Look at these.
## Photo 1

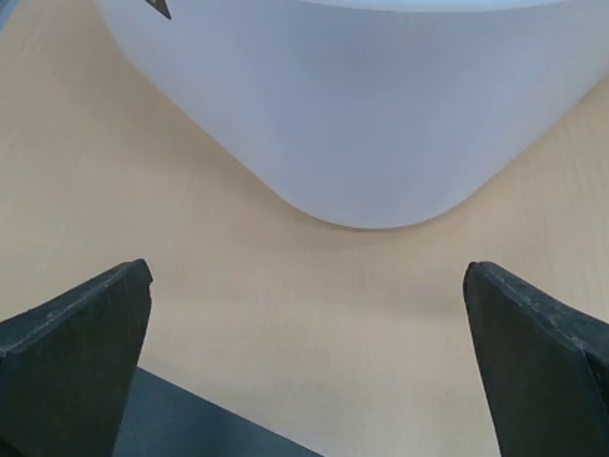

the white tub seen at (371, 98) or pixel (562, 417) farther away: the white tub seen at (371, 98)
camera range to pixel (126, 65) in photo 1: 30.9 cm
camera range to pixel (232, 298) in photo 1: 23.9 cm
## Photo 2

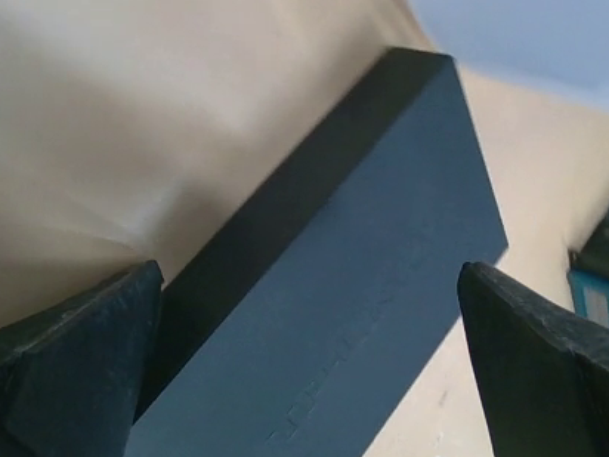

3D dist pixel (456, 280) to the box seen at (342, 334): 5.8 cm
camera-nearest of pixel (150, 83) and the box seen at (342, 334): pixel (150, 83)
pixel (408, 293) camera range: 19.4 cm
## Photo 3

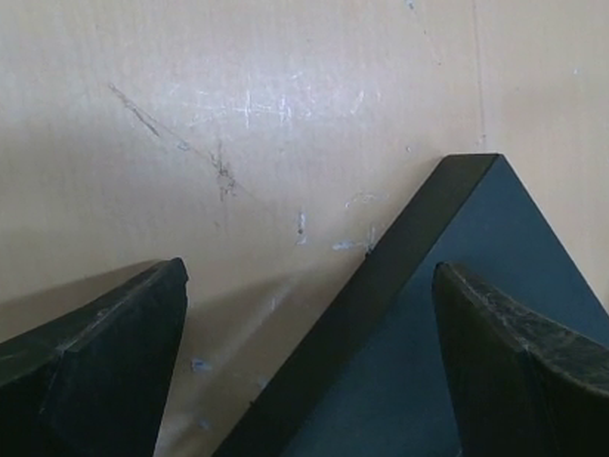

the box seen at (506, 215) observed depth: 17.6 cm
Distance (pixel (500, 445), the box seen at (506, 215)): 9.9 cm
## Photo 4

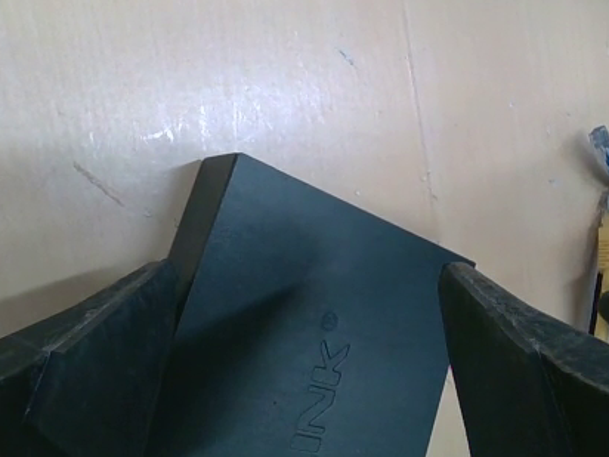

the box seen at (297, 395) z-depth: 16.0 cm
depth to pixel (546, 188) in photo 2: 29.8 cm
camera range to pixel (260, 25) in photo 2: 15.0 cm
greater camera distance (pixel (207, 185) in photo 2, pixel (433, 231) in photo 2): pixel (433, 231) in photo 2
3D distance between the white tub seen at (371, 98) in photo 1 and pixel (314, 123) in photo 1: 2.5 cm
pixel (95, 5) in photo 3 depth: 13.8 cm
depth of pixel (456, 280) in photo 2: 21.1 cm
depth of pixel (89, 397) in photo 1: 11.7 cm
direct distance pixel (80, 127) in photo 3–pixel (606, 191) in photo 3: 20.8 cm
